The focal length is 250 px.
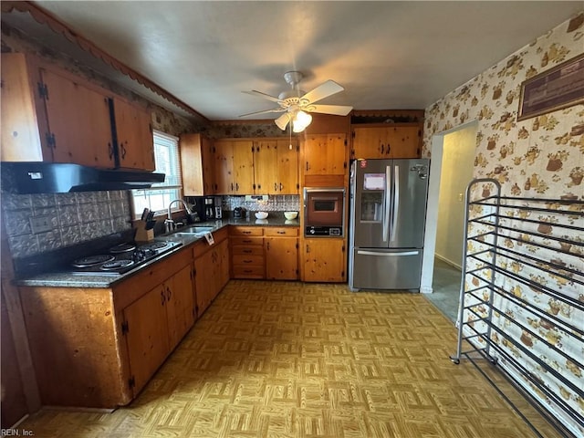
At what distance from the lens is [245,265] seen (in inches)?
149

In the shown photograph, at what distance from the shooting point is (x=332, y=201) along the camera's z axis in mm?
3484

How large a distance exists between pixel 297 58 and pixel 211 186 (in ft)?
7.82

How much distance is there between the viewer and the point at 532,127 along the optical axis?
1748 mm

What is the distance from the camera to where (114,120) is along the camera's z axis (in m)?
1.97

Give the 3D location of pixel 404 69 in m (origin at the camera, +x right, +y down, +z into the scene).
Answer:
(0.99, -1.31, 2.19)

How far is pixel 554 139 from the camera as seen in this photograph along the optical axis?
161 cm

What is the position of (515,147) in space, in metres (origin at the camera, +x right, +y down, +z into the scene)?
(1.70, -0.54, 1.89)

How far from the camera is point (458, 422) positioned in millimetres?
1585

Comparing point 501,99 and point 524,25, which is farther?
point 501,99

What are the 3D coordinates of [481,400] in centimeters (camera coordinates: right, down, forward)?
(133, 127, 175)

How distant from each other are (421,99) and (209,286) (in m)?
3.41

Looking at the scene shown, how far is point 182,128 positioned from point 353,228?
2838 mm

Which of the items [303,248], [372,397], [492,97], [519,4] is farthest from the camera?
[303,248]

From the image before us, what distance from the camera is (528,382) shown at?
180 centimetres

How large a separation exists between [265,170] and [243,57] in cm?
192

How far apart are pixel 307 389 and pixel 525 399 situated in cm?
153

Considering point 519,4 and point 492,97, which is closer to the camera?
point 519,4

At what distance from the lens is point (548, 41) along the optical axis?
1626 mm

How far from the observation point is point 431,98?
9.68 feet

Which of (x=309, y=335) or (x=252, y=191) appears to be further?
(x=252, y=191)

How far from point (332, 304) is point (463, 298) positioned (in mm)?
1440

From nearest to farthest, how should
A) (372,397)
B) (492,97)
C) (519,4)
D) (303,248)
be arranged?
(519,4) < (372,397) < (492,97) < (303,248)
